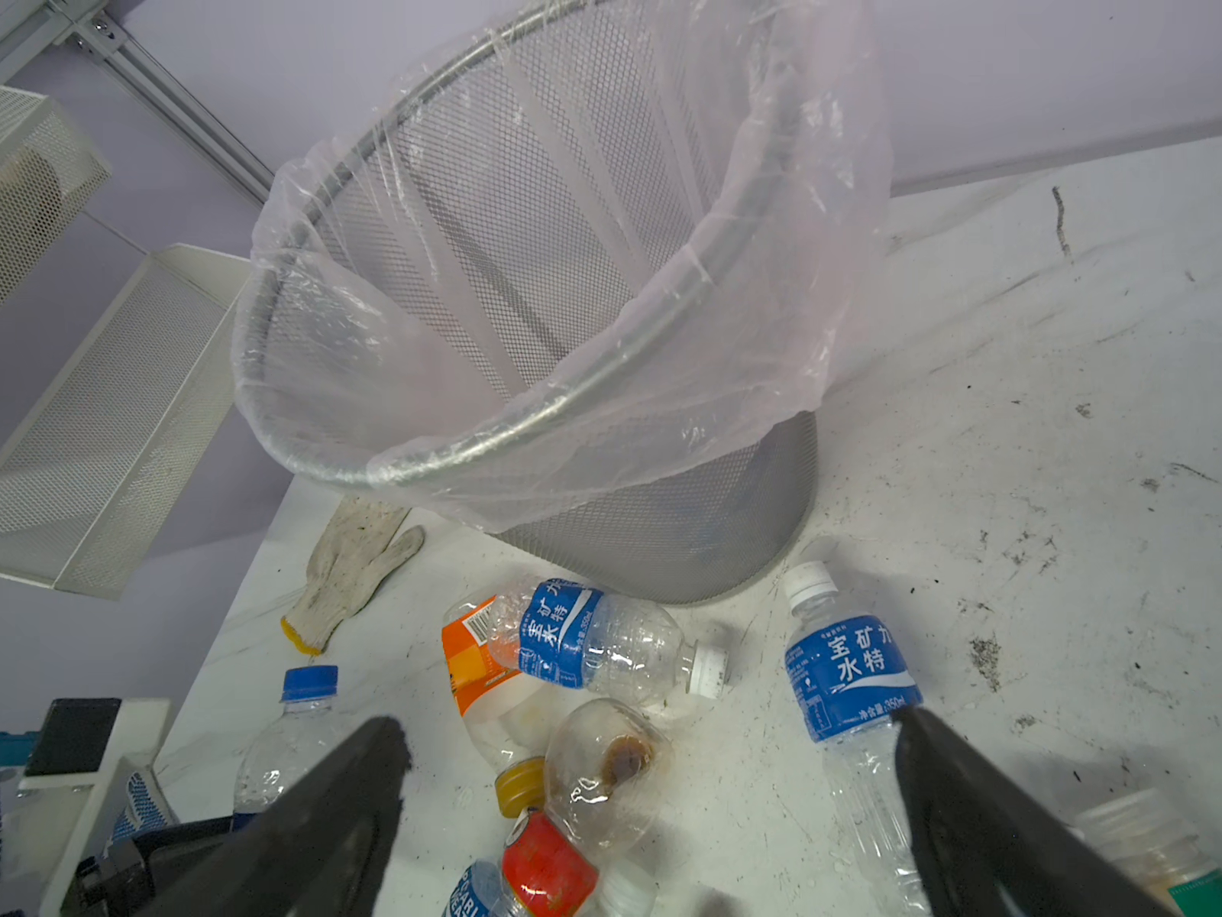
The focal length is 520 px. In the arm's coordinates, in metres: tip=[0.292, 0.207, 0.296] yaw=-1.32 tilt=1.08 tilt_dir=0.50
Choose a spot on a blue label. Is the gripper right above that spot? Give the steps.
Blue label: pixel (851, 679)
Spot straight below the gripper: (823, 771)
Gap right in the image ≈ 0.025 m
Gap up in the image ≈ 0.039 m
Image right, in the arm's axes = (cos(yaw), sin(yaw)) = (cos(-1.32), sin(-1.32)) = (0.248, -0.969)
Image up, in the arm's axes = (-sin(yaw), cos(yaw)) = (0.969, 0.248)
Move = gap right × image right + gap up × image up = 0.025 × (0.248, -0.969) + 0.039 × (0.969, 0.248) = (0.044, -0.015) m
Goal = tip + move = (0.292, 0.207) + (0.044, -0.015) = (0.336, 0.192) m
Length of the move = √(0.044² + (-0.015)²) = 0.046 m
Lined up (within 0.02 m)? 0.046 ≥ 0.02, so no
